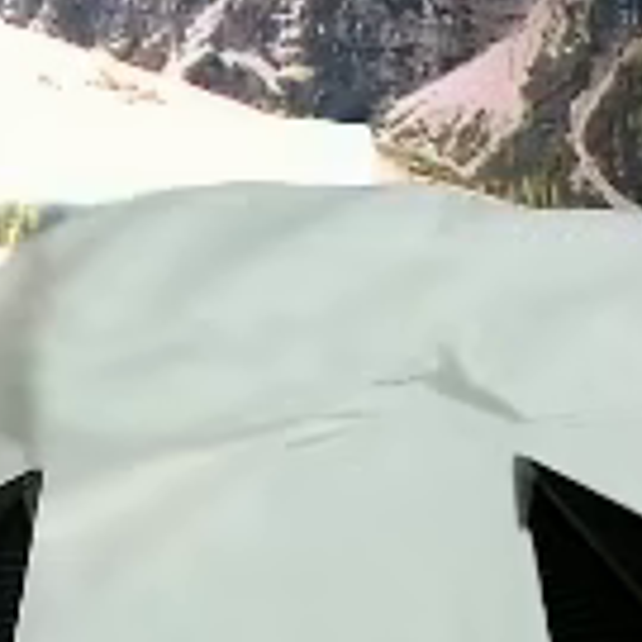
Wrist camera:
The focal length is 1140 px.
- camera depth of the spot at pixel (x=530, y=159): 498 millimetres.
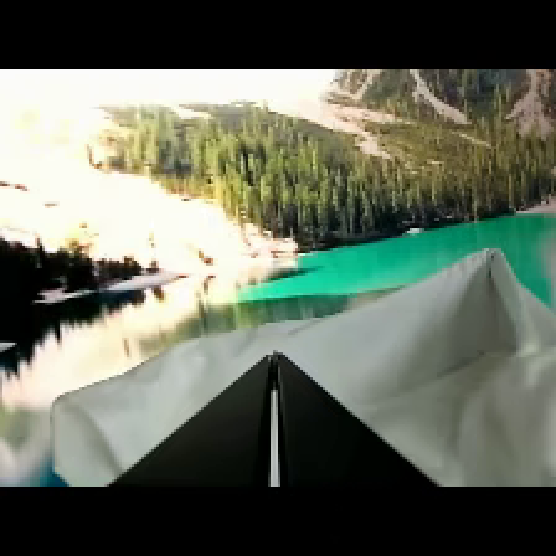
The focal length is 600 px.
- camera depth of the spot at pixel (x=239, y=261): 411 millimetres.
